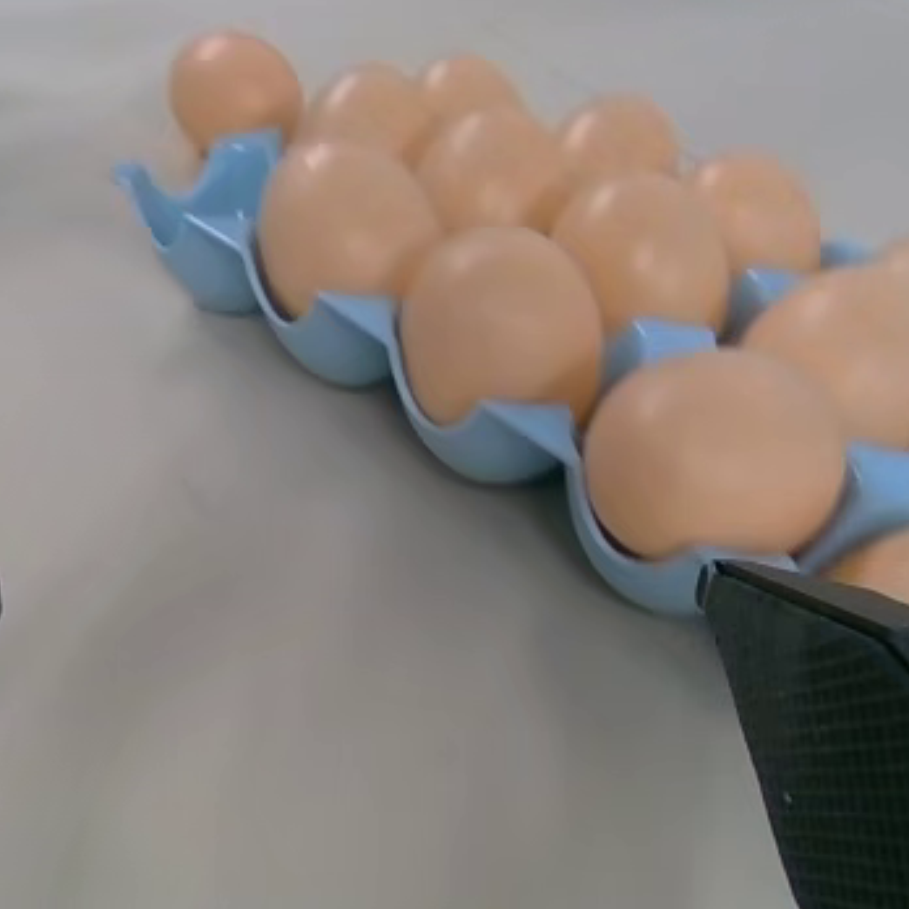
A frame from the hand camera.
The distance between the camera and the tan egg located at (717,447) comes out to 176 mm.
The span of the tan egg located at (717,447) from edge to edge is 44 mm.
